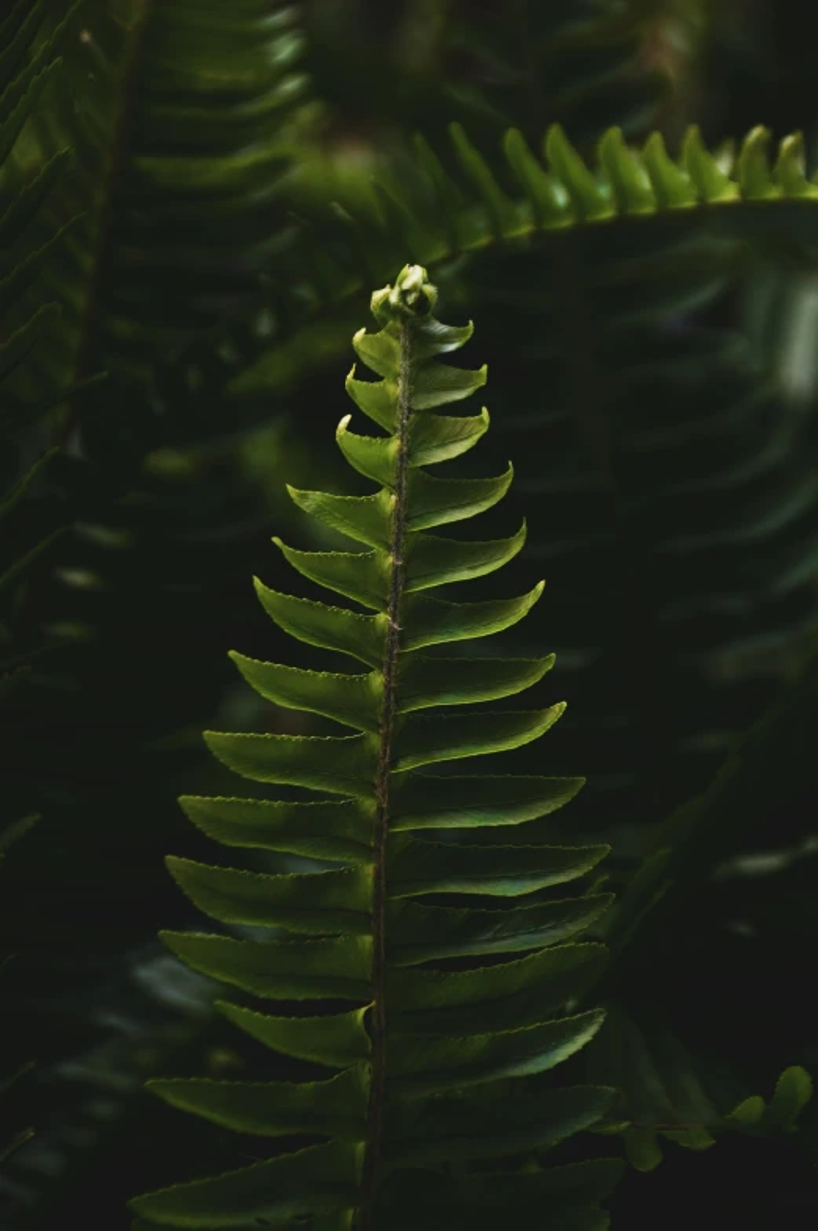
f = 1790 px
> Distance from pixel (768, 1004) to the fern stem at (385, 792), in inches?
7.0
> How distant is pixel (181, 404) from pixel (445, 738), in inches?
6.8
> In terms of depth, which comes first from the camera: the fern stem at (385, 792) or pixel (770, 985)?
fern stem at (385, 792)
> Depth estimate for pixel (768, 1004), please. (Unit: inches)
20.7
